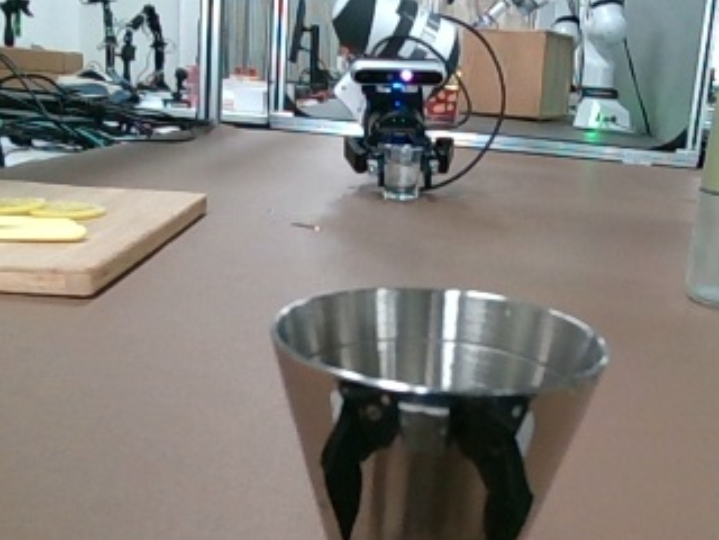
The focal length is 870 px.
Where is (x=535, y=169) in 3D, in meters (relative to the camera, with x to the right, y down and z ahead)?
(0.315, -0.177, 1.528)

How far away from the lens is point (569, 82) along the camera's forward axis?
352.1cm

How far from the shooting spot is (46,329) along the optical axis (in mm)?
483

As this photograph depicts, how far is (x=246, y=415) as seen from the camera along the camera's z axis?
38.2 cm

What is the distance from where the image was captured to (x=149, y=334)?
0.484 m

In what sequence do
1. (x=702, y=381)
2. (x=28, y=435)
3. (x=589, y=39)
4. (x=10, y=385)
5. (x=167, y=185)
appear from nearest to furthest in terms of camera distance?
(x=28, y=435)
(x=10, y=385)
(x=702, y=381)
(x=167, y=185)
(x=589, y=39)

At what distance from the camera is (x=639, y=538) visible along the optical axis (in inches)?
11.52

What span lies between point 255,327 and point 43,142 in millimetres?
988

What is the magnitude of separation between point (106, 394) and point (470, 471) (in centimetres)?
32.0

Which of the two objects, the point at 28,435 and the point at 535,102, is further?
the point at 535,102

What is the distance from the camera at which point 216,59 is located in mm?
1853

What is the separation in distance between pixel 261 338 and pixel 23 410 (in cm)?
14.3

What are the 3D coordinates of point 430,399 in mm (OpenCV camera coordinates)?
(8, 15, 101)

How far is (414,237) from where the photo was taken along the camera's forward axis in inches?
31.97

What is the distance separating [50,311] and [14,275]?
4.5cm

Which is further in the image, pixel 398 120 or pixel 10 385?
pixel 398 120

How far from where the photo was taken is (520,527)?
11.4cm
